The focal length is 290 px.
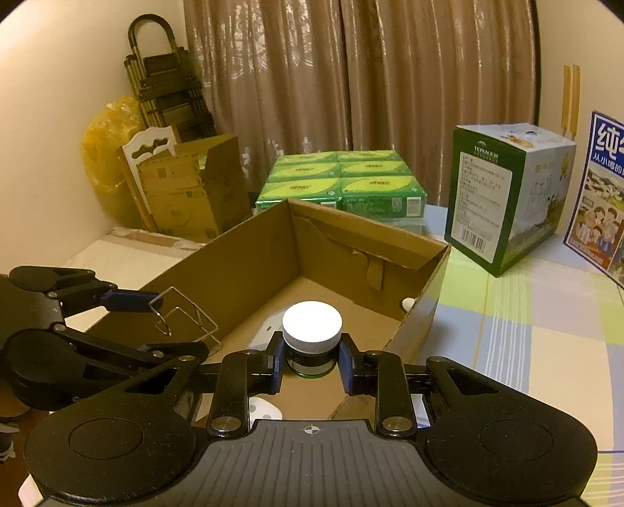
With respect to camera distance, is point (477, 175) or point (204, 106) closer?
point (477, 175)

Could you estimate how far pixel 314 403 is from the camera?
279 millimetres

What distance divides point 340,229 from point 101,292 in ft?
0.82

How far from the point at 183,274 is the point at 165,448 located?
0.26 m

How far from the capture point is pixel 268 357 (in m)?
0.10

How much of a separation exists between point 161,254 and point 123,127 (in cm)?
67.5

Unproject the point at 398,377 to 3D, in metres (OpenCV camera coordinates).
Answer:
(0.025, 0.032, 0.079)

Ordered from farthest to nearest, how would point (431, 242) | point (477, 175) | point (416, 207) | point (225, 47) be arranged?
point (225, 47)
point (416, 207)
point (477, 175)
point (431, 242)

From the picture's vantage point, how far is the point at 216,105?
61.33 inches

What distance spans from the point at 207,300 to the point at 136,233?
1.22 metres

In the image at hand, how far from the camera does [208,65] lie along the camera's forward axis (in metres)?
1.40

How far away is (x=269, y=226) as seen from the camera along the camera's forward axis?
0.36 m

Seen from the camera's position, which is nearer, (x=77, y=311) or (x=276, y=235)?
(x=77, y=311)

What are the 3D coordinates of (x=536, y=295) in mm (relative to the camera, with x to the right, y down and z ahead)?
(341, 39, 345)

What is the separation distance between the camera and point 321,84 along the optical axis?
123.7 centimetres

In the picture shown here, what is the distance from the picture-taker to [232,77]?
1.38 m

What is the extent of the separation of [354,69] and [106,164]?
1229mm

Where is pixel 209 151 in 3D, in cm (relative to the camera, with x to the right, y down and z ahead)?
(-37.2, -42.7, 95.4)

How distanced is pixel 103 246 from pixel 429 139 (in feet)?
5.55

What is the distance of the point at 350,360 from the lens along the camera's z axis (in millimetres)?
105

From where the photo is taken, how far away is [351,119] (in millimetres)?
1252

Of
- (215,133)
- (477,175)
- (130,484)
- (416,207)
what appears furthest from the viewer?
(215,133)

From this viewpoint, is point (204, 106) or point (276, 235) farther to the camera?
point (204, 106)
